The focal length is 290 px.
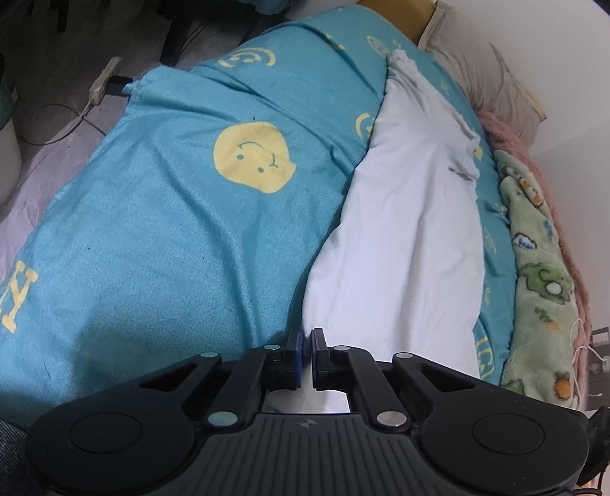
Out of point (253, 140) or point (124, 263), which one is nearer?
point (124, 263)

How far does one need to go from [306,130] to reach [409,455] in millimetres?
264

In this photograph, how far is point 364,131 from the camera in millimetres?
328

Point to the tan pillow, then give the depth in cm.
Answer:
(480, 70), 75.2 cm

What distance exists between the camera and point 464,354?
0.291m

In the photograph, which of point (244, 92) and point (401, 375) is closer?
point (401, 375)

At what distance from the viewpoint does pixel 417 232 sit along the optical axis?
288mm

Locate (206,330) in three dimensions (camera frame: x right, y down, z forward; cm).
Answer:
(-5.9, 4.9, 16.0)

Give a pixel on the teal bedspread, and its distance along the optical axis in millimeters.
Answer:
[159,236], 167 millimeters

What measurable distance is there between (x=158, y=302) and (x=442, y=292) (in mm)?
280

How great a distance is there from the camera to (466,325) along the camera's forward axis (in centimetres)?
30.6

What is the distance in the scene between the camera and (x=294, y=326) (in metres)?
0.190

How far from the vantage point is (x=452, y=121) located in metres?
0.507

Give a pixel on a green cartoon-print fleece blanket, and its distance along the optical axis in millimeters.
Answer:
[537, 267], 536 millimeters

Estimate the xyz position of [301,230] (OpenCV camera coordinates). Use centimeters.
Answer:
(-0.2, -1.3, 22.1)

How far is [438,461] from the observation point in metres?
0.041

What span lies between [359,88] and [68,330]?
0.427m

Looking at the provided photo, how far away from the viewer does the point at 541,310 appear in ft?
1.475

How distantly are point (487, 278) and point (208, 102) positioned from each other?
0.511 m

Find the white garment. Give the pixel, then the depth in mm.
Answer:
(402, 229), 271 mm

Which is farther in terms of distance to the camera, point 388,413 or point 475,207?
point 475,207
